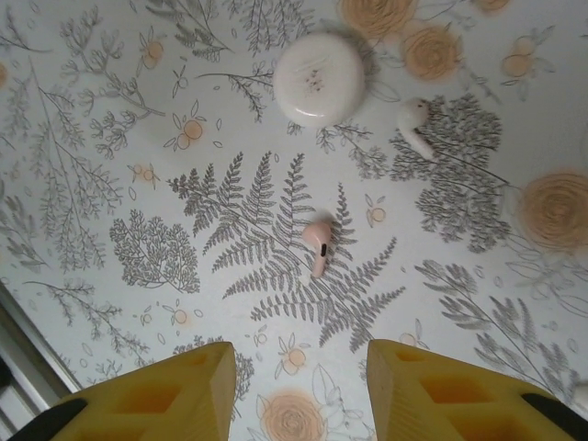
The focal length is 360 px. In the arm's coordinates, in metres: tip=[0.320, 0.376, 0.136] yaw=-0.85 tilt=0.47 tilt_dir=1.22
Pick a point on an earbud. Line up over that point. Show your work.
Earbud: pixel (317, 233)
Where the gripper would land: (346, 276)
Gap right in the picture ≈ -0.015 m
Gap up in the picture ≈ 0.025 m
Picture right, in the arm's axes = (cos(yaw), sin(yaw)) = (cos(-0.85), sin(-0.85)) = (0.660, -0.751)
Picture up, in the arm's axes = (-sin(yaw), cos(yaw)) = (0.751, 0.660)
Move = gap right × picture right + gap up × picture up = -0.015 × (0.660, -0.751) + 0.025 × (0.751, 0.660) = (0.009, 0.028) m
Goal = tip + move = (0.320, 0.376) + (0.009, 0.028) = (0.329, 0.404) m
Length of the move = √(0.009² + 0.028²) = 0.029 m
Lined up to begin with (within 0.02 m)? 0.029 ≥ 0.02, so no
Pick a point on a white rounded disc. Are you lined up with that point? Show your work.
White rounded disc: pixel (319, 82)
Where the gripper would land: (346, 276)
Gap right in the picture ≈ -0.011 m
Gap up in the picture ≈ 0.104 m
Picture right, in the arm's axes = (cos(yaw), sin(yaw)) = (cos(-0.85), sin(-0.85)) = (0.660, -0.751)
Picture up, in the arm's axes = (-sin(yaw), cos(yaw)) = (0.751, 0.660)
Move = gap right × picture right + gap up × picture up = -0.011 × (0.660, -0.751) + 0.104 × (0.751, 0.660) = (0.071, 0.077) m
Goal = tip + move = (0.320, 0.376) + (0.071, 0.077) = (0.391, 0.453) m
Length of the move = √(0.071² + 0.077²) = 0.105 m
Lined up (within 0.02 m)? 0.105 ≥ 0.02, so no
